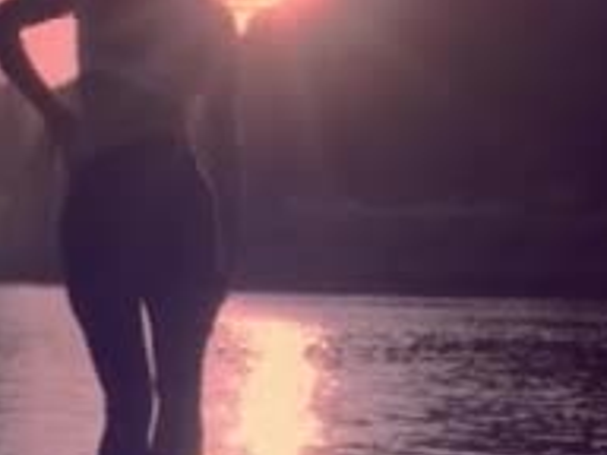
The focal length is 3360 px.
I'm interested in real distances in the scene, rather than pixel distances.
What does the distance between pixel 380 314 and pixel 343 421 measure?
40.1m

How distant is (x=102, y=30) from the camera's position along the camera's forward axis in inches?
462

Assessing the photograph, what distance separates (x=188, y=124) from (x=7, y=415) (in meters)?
23.5

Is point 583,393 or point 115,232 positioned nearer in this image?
point 115,232

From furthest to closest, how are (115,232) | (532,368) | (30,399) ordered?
1. (532,368)
2. (30,399)
3. (115,232)

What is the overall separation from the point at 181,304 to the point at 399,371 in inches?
1404

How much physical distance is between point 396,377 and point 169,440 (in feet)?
110

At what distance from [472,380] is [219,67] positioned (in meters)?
32.5

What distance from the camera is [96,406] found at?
3735cm

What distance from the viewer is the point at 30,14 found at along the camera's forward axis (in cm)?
1190

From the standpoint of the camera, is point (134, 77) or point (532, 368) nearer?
point (134, 77)

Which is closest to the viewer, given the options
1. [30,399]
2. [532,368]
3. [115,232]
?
[115,232]

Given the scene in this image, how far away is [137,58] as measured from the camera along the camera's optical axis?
1172cm

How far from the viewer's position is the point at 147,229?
1166 centimetres

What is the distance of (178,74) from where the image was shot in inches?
462

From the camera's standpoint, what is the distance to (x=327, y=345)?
57.2 m

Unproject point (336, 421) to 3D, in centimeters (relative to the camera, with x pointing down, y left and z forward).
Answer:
(206, -35, 3569)

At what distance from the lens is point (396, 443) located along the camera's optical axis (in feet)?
104

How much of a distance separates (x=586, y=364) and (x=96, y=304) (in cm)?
3774

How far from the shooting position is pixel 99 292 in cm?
1176

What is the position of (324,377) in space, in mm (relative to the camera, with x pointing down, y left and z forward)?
(2041, -277, 45799)

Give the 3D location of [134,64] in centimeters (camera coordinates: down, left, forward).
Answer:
(-57, 59, 1172)

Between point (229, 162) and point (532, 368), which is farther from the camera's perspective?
point (532, 368)
